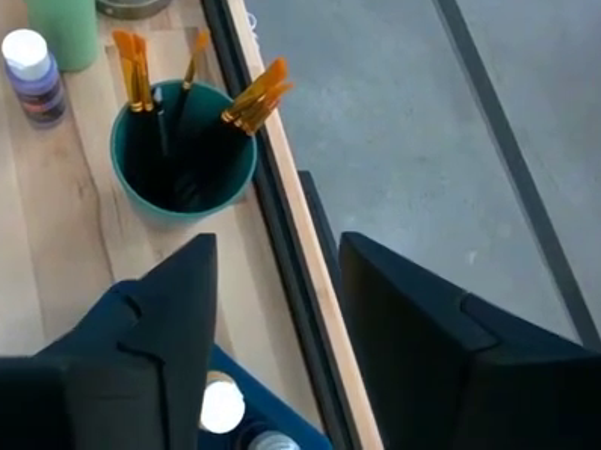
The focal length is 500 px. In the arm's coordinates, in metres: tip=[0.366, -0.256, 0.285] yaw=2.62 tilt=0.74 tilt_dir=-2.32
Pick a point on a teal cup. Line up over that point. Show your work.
Teal cup: pixel (180, 156)
Going straight down, the gripper lands at: (180, 331)
Gap right in the image ~ -0.011 m
Gap up in the image ~ 0.113 m
Image right, in the arm's axes = (cos(yaw), sin(yaw)) = (cos(2.62), sin(2.62)) = (-0.867, 0.498)
Image up, in the arm's axes = (-sin(yaw), cos(yaw)) = (-0.498, -0.867)
Move = gap right * image right + gap up * image up = -0.011 * (-0.867, 0.498) + 0.113 * (-0.498, -0.867) = (-0.047, -0.103) m
New position = tip + move = (0.366, -0.256) + (-0.047, -0.103) = (0.319, -0.359) m
Length of the move = sqrt((-0.047)**2 + (-0.103)**2) = 0.113 m
Already lined up (within 0.02 m)? 0.113 >= 0.02, so no
